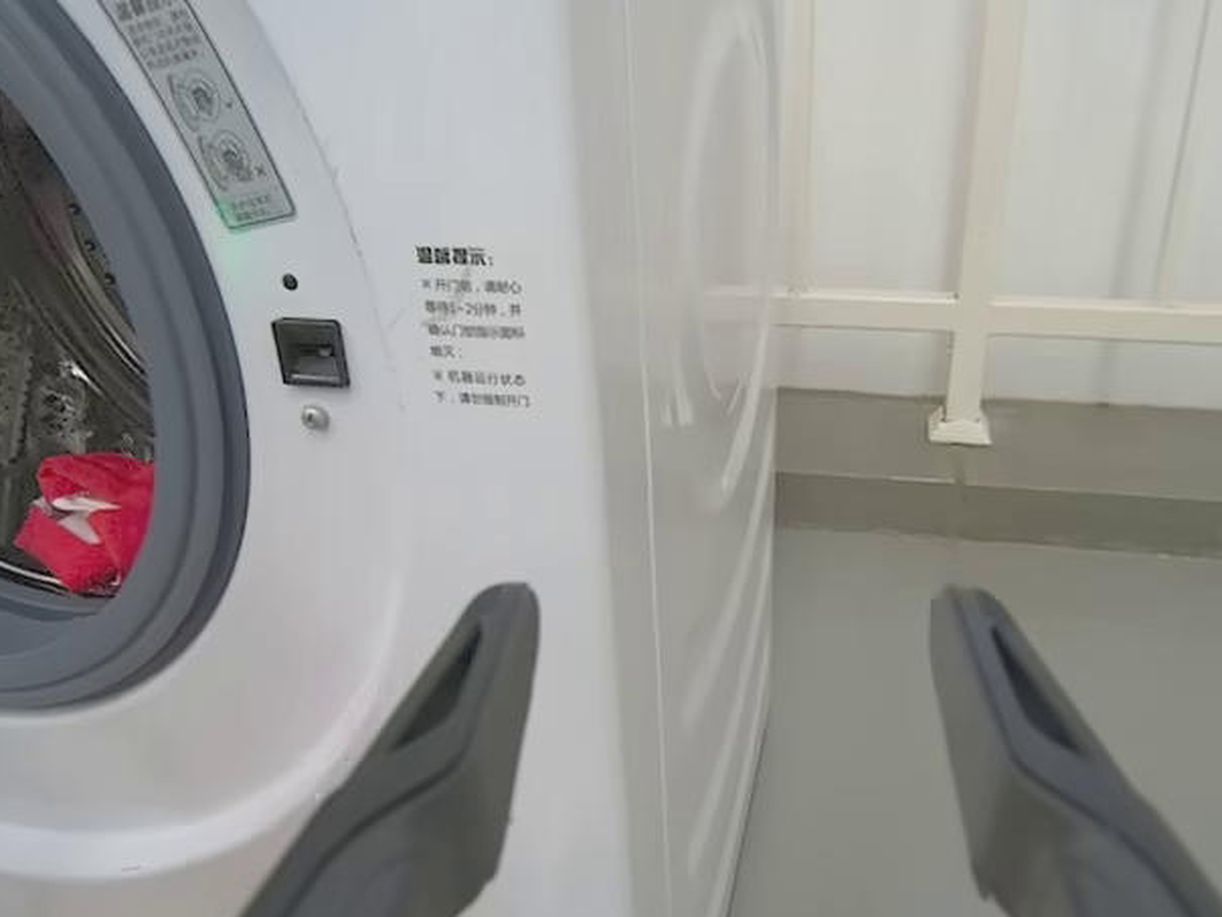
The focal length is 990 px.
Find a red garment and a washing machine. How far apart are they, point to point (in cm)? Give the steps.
Red garment: pixel (98, 486), depth ≈ 46.3 cm
Washing machine: pixel (69, 86), depth ≈ 28.3 cm
Gap in the image plane ≈ 14.8 cm
Depth gap = 46.3 - 28.3 = 18.0 cm
Straight-line distance = √(gap in the image plane² + depth gap²) = √(14.8² + 18.0²) = 23.3 cm
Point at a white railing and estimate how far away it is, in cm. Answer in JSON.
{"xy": [970, 314], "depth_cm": 116.0}
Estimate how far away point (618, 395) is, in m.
0.304
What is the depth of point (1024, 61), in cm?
109.9
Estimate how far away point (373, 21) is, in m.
0.244
